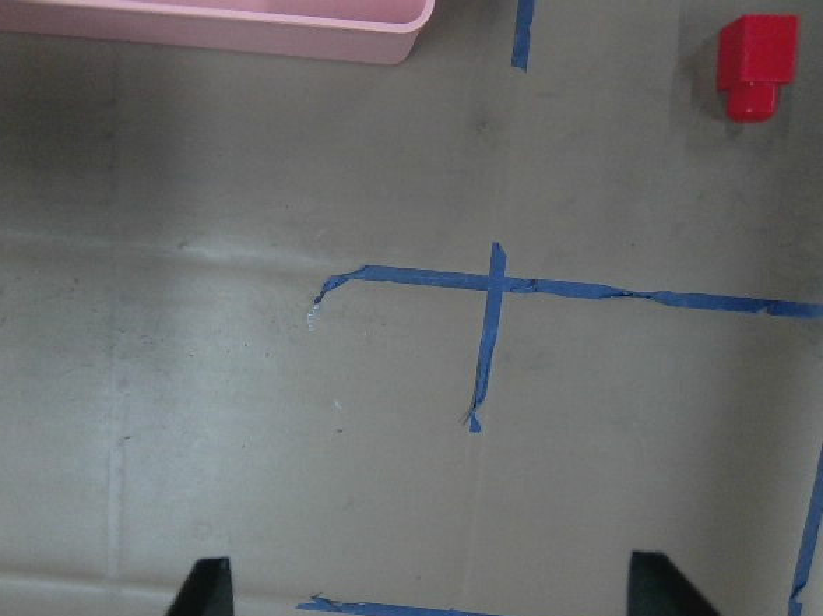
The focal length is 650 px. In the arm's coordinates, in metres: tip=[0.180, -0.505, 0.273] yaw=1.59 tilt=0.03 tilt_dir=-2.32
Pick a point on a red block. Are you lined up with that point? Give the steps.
Red block: at (759, 45)
Going straight down, the gripper lands at: (406, 382)
Gap right in the picture ≈ 0.207 m
Gap up in the picture ≈ 0.201 m
Picture right, in the arm's axes = (cos(yaw), sin(yaw)) = (cos(1.59), sin(1.59)) = (-0.019, 1.000)
Picture up, in the arm's axes = (-sin(yaw), cos(yaw)) = (-1.000, -0.019)
Move = gap right × picture right + gap up × picture up = 0.207 × (-0.019, 1.000) + 0.201 × (-1.000, -0.019) = (-0.205, 0.203) m
Goal = tip + move = (0.180, -0.505) + (-0.205, 0.203) = (-0.025, -0.302) m
Length of the move = √((-0.205)² + 0.203²) = 0.289 m
Lined up (within 0.02 m)? 0.289 ≥ 0.02, so no
